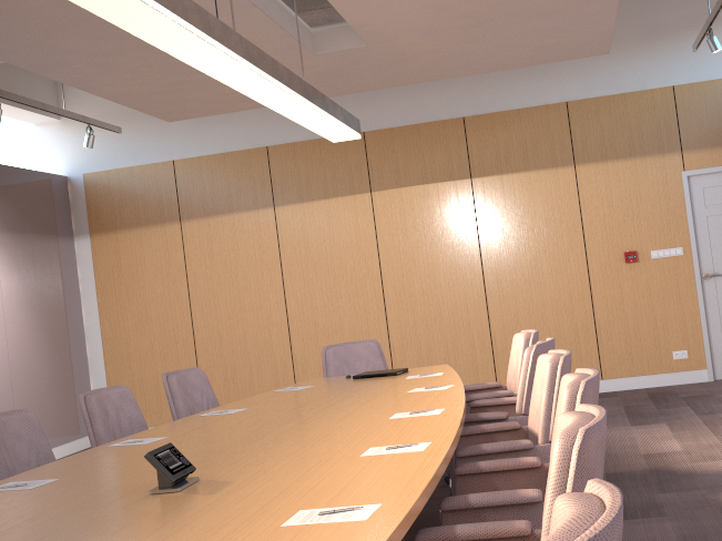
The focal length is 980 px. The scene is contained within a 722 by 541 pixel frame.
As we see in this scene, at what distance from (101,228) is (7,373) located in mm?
2167

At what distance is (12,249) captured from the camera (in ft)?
32.9

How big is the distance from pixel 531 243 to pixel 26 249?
5210mm

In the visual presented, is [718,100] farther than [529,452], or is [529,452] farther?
[718,100]

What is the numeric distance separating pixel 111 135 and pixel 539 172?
15.7 feet

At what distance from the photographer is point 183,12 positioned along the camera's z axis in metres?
3.75

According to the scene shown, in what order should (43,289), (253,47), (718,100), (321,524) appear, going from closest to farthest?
(321,524)
(253,47)
(718,100)
(43,289)

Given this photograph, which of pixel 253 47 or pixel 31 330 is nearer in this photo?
pixel 253 47

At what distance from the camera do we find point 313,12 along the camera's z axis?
10176mm

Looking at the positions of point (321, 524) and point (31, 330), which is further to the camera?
point (31, 330)

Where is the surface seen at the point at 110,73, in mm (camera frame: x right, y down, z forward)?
(-1785, -1406, 7102)

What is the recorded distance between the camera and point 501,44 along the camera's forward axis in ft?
24.7

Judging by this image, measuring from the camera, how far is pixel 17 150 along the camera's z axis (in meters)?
11.0

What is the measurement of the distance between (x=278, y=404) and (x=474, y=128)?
5.45 meters

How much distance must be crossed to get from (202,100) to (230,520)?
20.0ft

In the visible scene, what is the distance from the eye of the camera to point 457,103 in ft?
34.0

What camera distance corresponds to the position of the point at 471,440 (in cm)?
467

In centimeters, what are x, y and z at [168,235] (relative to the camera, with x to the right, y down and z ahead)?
(-213, -39, 1102)

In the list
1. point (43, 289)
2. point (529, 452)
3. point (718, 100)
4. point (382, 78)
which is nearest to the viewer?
point (529, 452)

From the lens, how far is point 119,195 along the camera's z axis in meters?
11.1

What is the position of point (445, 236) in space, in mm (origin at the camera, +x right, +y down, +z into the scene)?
(895, -359, 10385)

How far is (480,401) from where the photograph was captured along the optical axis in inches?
222

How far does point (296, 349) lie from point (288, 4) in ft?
13.1
